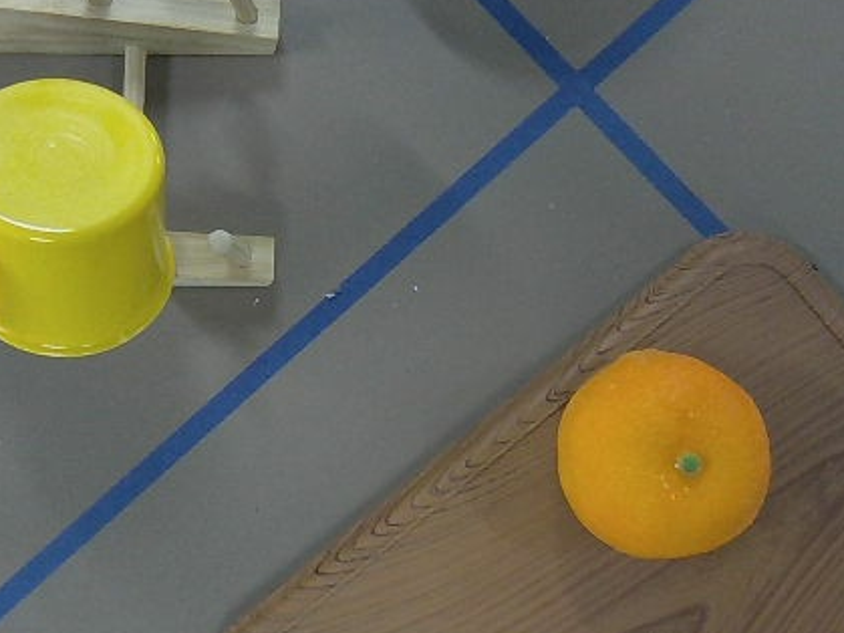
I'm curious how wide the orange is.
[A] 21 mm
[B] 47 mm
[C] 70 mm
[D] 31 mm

C

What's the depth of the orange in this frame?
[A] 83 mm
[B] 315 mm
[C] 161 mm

B

